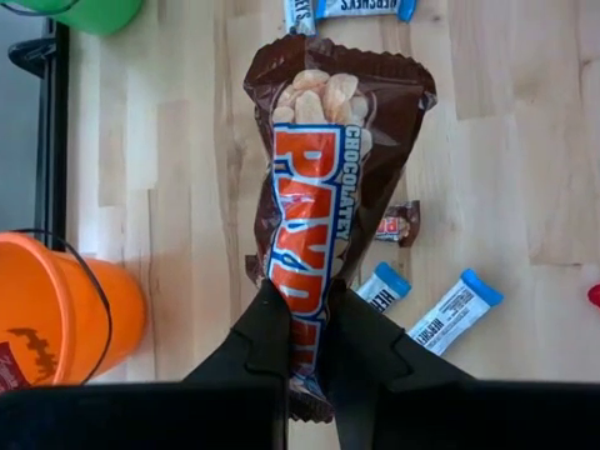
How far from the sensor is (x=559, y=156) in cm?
32.7

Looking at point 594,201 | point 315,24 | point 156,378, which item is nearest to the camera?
point 594,201

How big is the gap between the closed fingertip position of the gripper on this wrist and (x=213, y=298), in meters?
0.319

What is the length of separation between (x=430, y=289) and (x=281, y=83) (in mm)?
302

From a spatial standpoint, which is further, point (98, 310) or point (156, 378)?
point (156, 378)

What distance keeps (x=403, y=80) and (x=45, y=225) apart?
20.11 inches

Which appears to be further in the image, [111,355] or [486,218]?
[111,355]

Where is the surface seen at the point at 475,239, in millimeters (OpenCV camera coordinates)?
(142, 12, 340)

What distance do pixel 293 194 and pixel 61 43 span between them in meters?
0.556

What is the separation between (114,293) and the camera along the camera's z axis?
1.241ft

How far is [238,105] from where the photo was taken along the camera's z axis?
41.8 cm

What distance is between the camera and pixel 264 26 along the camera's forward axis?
41.6 centimetres

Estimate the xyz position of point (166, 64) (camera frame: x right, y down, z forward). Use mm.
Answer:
(-152, -183, 452)

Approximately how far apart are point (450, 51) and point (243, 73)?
199 mm

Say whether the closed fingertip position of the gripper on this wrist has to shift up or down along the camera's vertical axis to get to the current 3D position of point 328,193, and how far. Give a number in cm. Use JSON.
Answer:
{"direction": "up", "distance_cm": 2.6}

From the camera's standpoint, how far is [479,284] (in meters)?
0.324

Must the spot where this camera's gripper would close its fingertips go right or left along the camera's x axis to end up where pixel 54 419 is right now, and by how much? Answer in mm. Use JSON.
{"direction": "left", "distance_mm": 23}

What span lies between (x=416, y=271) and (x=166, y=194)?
0.271 m

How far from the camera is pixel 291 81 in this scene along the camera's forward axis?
0.079 meters

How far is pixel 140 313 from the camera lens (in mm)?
416

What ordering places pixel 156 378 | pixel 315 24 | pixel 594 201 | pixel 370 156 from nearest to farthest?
1. pixel 370 156
2. pixel 594 201
3. pixel 315 24
4. pixel 156 378

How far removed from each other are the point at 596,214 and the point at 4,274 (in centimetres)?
51.9

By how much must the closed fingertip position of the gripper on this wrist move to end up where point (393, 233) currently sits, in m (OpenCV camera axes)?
(0.075, -0.013, 0.234)

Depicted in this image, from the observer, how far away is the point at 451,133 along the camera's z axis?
0.353 meters

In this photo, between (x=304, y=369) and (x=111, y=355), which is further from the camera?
(x=111, y=355)

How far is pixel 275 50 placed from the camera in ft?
0.269

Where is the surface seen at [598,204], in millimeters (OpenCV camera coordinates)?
(221, -15, 316)
